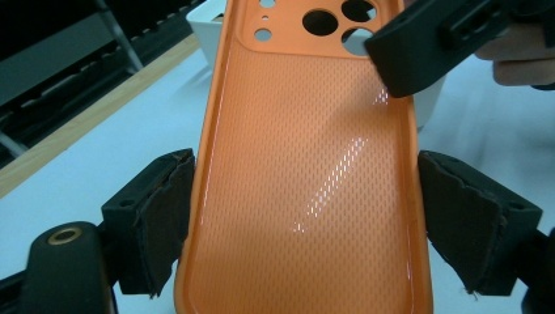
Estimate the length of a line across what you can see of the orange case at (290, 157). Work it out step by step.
Physical span ~ 7.0 cm
Endpoints: (199, 157), (415, 157)
Span in the image = 415 - 199 = 216 px
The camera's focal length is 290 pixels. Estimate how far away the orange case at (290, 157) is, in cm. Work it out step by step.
Depth = focal length * physical span / span in the image = 290 * 7.0 / 216 = 9.4 cm
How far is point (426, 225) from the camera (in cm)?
8.5
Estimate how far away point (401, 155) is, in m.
0.095
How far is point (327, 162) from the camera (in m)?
0.097
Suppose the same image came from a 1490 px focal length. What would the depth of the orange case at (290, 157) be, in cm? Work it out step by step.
Depth = focal length * physical span / span in the image = 1490 * 7.0 / 216 = 48.3 cm
